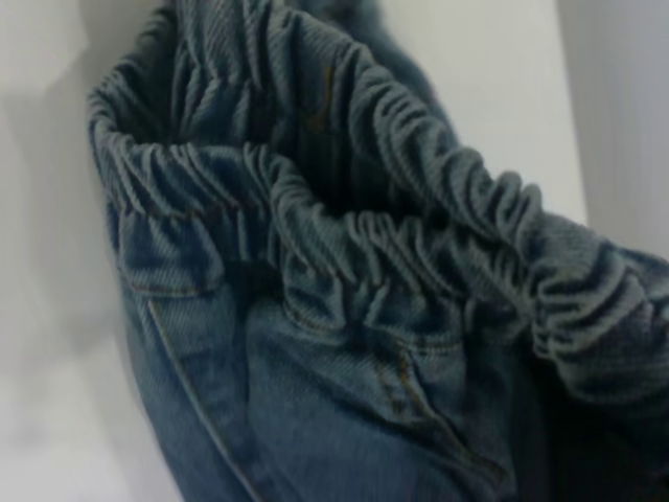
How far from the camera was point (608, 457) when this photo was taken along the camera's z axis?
94mm

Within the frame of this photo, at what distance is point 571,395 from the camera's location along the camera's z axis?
11.0 cm

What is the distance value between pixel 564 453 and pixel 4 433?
5.48 inches

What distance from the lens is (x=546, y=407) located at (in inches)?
4.21

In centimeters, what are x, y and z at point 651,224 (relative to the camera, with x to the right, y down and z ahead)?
(22.0, -2.4, 46.0)

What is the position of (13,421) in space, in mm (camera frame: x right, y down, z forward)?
(-84, 42, 166)

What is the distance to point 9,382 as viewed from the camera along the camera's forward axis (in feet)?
0.538

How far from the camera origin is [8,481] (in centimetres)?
16.7

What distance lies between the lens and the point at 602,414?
0.107 m

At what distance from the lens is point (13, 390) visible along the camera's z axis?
0.540ft

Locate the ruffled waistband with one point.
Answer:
(346, 240)

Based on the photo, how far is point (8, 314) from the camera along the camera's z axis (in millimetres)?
161
